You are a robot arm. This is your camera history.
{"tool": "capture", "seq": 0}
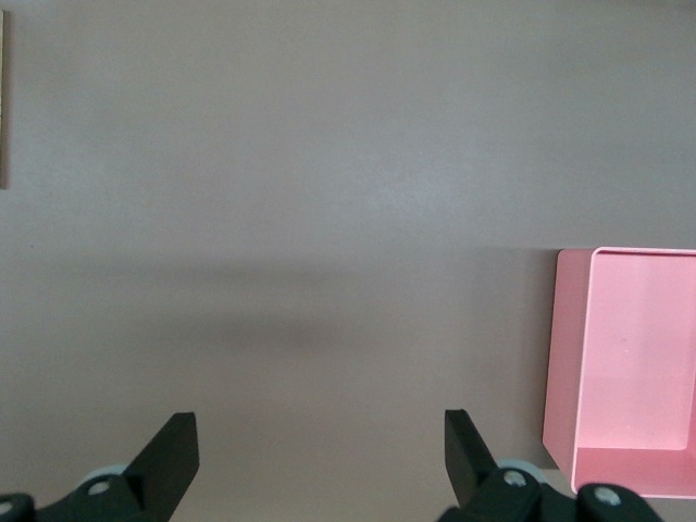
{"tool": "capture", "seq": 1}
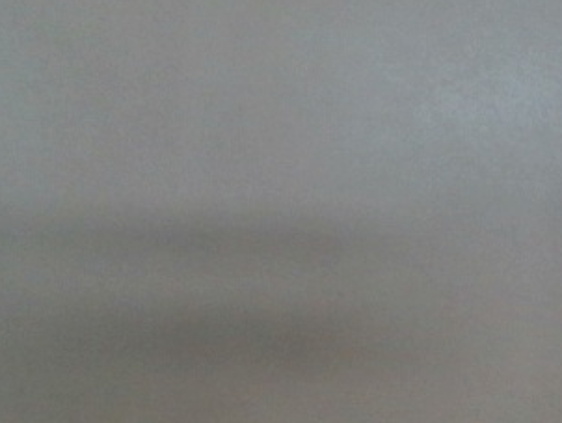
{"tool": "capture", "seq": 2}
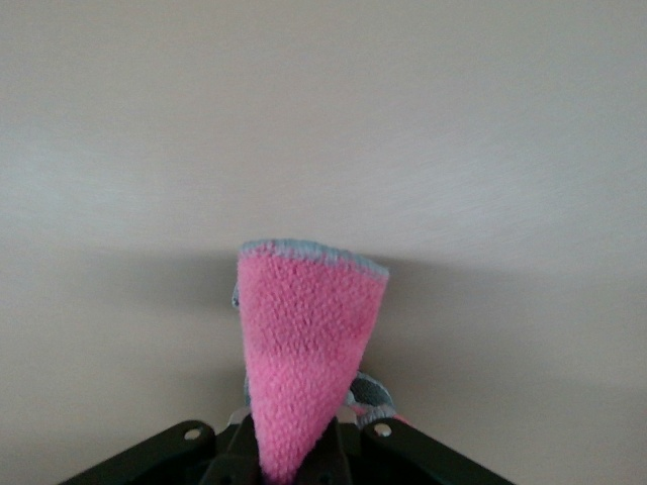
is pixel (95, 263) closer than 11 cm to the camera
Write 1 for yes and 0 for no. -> 0
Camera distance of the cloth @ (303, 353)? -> roughly 10.2 cm
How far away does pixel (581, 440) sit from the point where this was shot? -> roughly 18.4 cm
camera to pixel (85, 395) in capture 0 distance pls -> roughly 61.5 cm
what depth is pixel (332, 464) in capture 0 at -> roughly 62.9 cm
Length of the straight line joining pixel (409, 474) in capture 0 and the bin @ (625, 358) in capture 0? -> roughly 36.7 cm
